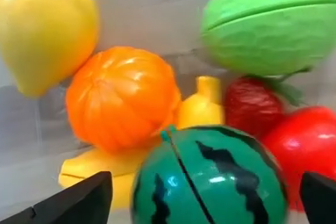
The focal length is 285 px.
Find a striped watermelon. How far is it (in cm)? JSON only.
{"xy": [206, 199], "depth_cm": 9.4}
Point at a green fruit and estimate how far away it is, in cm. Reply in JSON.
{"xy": [277, 20], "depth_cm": 11.4}
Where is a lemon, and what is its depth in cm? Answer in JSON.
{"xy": [45, 24], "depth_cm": 11.4}
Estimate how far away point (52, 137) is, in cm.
16.7
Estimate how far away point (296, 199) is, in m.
0.139
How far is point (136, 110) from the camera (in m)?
0.127
